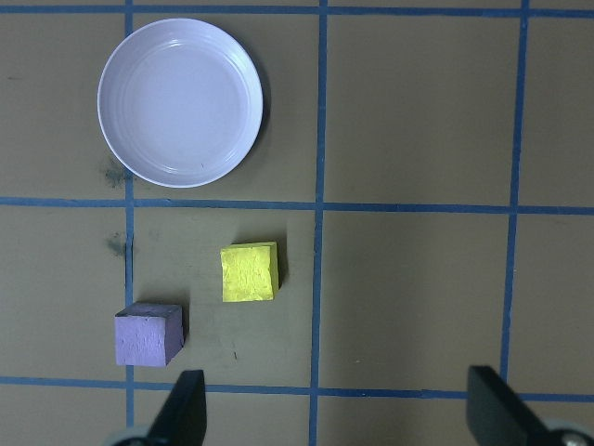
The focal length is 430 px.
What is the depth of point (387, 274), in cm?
54.2
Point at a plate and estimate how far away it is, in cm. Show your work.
Location: (180, 92)
Edges: (180, 19), (180, 187)
Size in pixels = 187 - 19 = 168 px
True size ≈ 19.8 cm
Distance from the camera = focal length × true size / size in pixels = 430 × 19.8 / 168 = 50.7 cm
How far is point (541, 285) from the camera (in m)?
0.538
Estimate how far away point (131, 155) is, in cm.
52.6
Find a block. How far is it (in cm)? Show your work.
Location: (149, 330)
Edges: (115, 334), (182, 334)
Size in pixels = 182 - 115 = 67 px
True size ≈ 7.7 cm
Distance from the camera = focal length × true size / size in pixels = 430 × 7.7 / 67 = 49.4 cm
